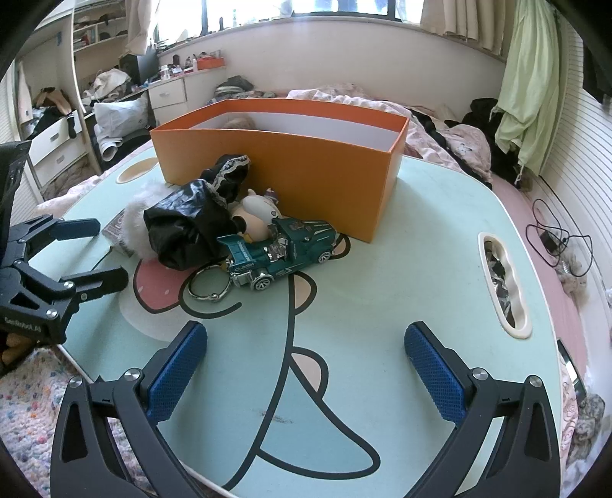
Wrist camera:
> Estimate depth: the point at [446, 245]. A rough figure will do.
~16 cm
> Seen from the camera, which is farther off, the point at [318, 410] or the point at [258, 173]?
the point at [258, 173]
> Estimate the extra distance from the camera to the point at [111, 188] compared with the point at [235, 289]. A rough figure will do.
~11 cm
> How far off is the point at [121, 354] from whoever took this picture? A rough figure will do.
~10 cm
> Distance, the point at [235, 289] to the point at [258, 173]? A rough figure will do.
~8 cm
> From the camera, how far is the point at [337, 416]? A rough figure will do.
~8 cm
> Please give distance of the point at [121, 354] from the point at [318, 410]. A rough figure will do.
~11 cm
